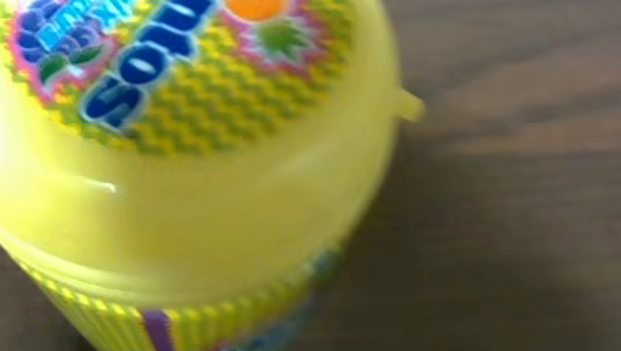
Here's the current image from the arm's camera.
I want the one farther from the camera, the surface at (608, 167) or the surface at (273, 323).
The surface at (608, 167)
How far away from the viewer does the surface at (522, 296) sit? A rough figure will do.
Approximately 15 cm
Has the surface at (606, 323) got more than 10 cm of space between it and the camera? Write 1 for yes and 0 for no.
1
